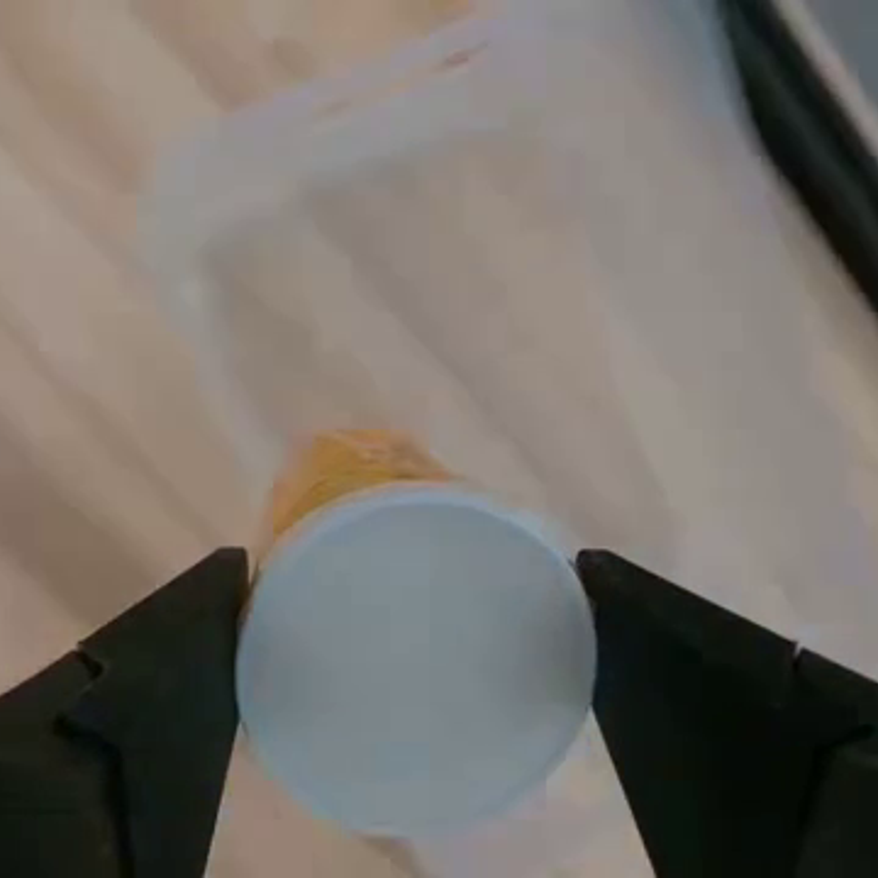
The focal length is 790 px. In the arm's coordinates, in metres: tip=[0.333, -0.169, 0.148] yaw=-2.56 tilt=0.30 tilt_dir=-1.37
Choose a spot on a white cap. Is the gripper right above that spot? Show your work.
White cap: pixel (413, 645)
Where the gripper would land: (421, 578)
Offset right in the image ~ -0.004 m
Offset up in the image ~ -0.004 m
Image right, in the arm's axes = (cos(yaw), sin(yaw)) = (cos(-2.56), sin(-2.56)) = (-0.836, -0.549)
Image up, in the arm's axes = (-sin(yaw), cos(yaw)) = (0.549, -0.836)
Move = offset right * image right + offset up * image up = -0.004 * (-0.836, -0.549) + (-0.004) * (0.549, -0.836) = (0.001, 0.006) m
New position = tip + move = (0.333, -0.169) + (0.001, 0.006) = (0.334, -0.163) m
Distance to move = sqrt(0.001**2 + 0.006**2) = 0.006 m
Lined up (within 0.02 m)? 0.006 < 0.02, so yes
